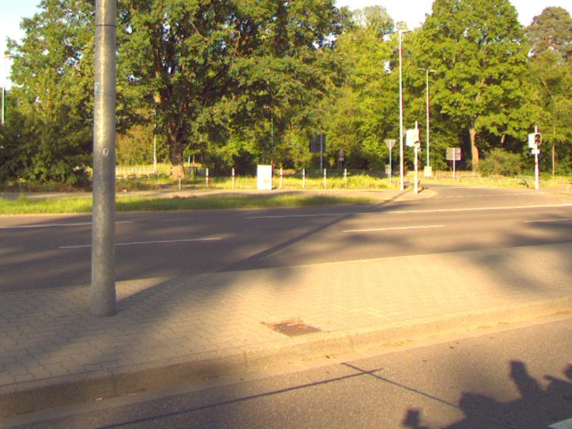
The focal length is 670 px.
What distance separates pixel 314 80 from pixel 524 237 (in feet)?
94.9

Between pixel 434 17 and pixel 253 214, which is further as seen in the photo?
pixel 434 17

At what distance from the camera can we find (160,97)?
4025 centimetres

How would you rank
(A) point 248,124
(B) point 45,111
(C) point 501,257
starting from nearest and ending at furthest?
(C) point 501,257 → (B) point 45,111 → (A) point 248,124

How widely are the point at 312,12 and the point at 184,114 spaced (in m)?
10.1

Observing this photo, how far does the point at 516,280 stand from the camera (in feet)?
25.1

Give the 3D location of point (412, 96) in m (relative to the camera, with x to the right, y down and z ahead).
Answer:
(14.72, -13.57, 82.29)

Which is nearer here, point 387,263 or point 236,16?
point 387,263

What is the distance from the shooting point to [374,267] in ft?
26.0

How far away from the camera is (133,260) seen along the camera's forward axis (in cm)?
856

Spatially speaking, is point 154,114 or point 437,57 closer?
point 154,114

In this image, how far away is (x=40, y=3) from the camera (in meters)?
41.7

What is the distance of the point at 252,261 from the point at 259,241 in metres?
2.11

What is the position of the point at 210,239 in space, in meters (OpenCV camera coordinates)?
(-1.25, 0.40, 10.92)

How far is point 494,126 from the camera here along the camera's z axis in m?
80.6

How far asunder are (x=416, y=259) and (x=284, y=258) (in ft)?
5.37

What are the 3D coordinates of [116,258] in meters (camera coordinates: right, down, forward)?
(-2.20, 0.56, 8.53)

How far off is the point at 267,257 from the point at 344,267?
159 centimetres

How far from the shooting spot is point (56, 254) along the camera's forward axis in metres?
8.66

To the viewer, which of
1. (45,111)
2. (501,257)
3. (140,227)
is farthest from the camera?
(45,111)

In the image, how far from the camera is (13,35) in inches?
1608

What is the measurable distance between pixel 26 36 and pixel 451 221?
34427 millimetres

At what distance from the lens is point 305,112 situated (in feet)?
131
